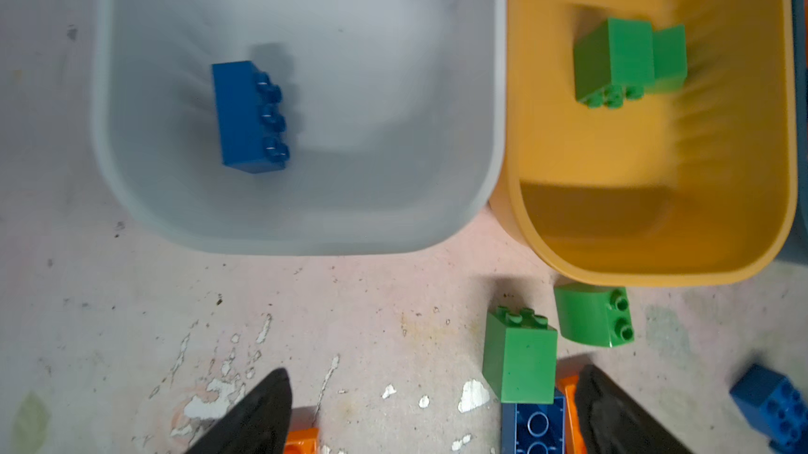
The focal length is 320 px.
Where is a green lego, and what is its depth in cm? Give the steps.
Position in the image: (592, 309)
Endpoints: (559, 320), (628, 309)
Apparent span = √((628 − 559)² + (320 − 309)²) = 70 px
Actual span ≈ 4.1 cm
Depth = focal length × actual span / apparent span = 320 × 4.1 / 70 = 18.7 cm
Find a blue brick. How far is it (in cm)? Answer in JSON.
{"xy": [247, 96], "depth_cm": 15.6}
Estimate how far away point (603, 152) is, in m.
0.219
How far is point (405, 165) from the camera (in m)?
0.196
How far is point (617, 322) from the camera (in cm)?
18.8
